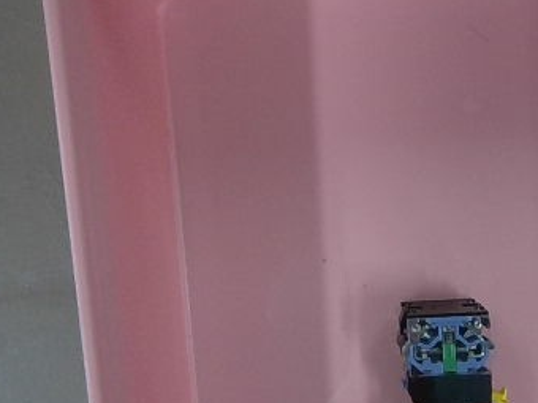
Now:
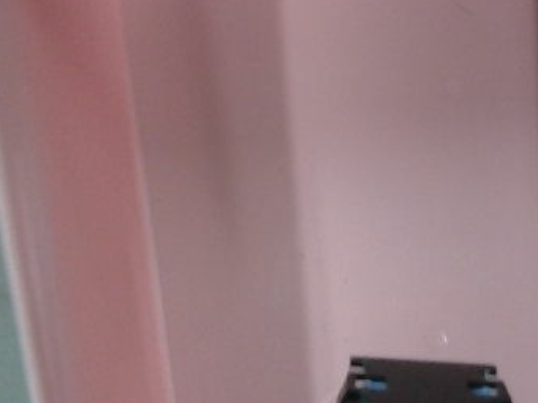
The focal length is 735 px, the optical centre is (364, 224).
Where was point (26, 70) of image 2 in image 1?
[95, 79]
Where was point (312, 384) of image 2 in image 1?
[331, 383]
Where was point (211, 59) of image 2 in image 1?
[245, 75]
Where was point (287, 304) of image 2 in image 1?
[309, 306]
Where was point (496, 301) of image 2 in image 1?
[505, 305]
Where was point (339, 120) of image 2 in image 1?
[363, 134]
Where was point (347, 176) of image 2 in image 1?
[369, 186]
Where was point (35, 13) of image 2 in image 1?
[102, 28]
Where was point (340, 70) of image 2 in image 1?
[365, 88]
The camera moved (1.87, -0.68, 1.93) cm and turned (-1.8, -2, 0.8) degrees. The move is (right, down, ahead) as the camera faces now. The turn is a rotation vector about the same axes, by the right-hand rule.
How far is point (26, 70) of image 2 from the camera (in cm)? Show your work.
Match in image 1: (95, 79)
Lens distortion: small
Corrected for the turn = (95, 79) rotated by (1.8, 2, -0.8) degrees = (120, 60)
Parallax in x = 120 - 26 = 94 px
Pixels from centre = 120 - 364 = -244 px
Depth = (focal length × move right - pixels from centre × move ahead) / parallax = (735 × 1.87 - (-244) × 1.93) / 94 = (1374.45 - (-470.92)) / 94 = 1845.37 / 94 = 19.6 cm
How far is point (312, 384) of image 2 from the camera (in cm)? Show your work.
Match in image 1: (331, 383)
Lens distortion: small
Corrected for the turn = (331, 383) rotated by (1.8, 2, -0.8) degrees = (359, 359)
Parallax in x = 359 - 312 = 47 px
Pixels from centre = 359 - 364 = -5 px
Depth = (focal length × move right - pixels from centre × move ahead) / parallax = (735 × 1.87 - (-5) × 1.93) / 47 = (1374.45 - (-9.65)) / 47 = 1384.1 / 47 = 29.4 cm
